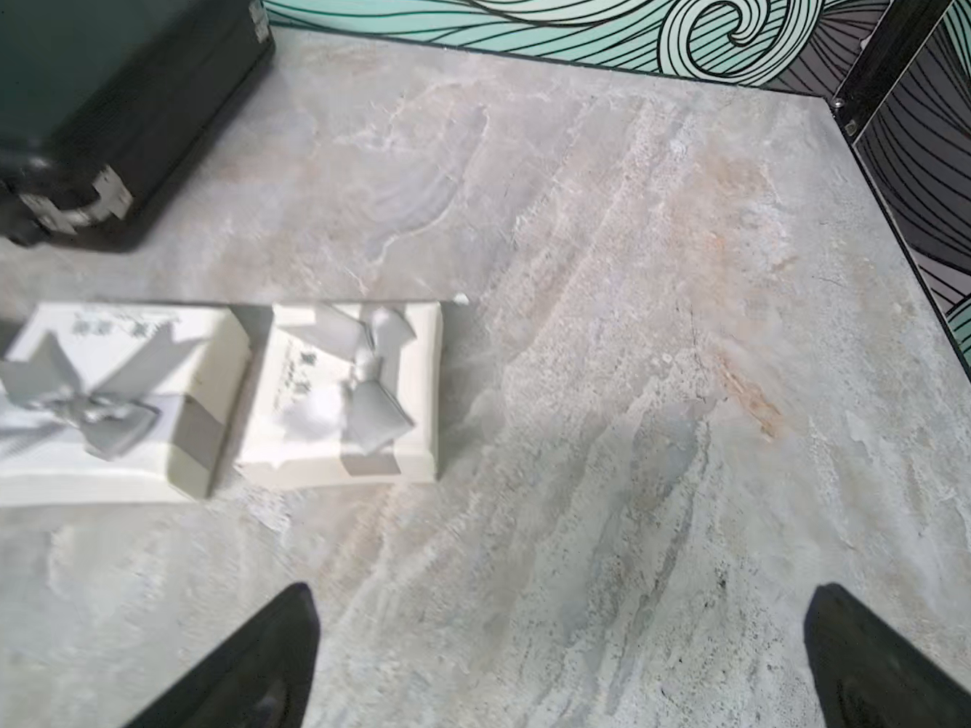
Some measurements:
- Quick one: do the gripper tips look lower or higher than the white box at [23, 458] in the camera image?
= lower
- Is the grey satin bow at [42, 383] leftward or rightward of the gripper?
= left
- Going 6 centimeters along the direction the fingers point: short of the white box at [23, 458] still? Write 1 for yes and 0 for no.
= 1
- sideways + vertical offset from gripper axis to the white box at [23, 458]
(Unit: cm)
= 19.7 to the left, 3.1 down
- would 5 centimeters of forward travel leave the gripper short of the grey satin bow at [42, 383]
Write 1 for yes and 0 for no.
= 1
